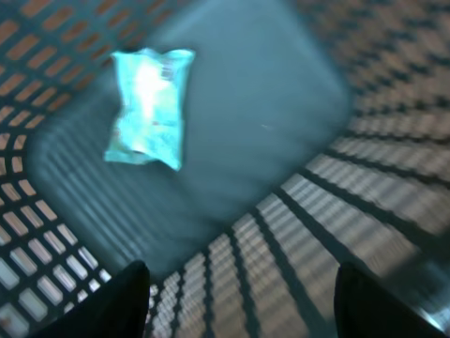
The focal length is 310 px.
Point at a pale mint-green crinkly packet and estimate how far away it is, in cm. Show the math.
Position in the image: (146, 140)
Edges: (140, 164), (154, 51)
Apparent span = sqrt((154 - 140)^2 + (164 - 51)^2) = 114 px
True span ≈ 12.5 cm
Depth = focal length * true span / apparent span = 310 * 12.5 / 114 = 34.0 cm
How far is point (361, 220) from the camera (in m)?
0.189
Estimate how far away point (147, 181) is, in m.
0.362
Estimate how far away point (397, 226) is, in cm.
16.1
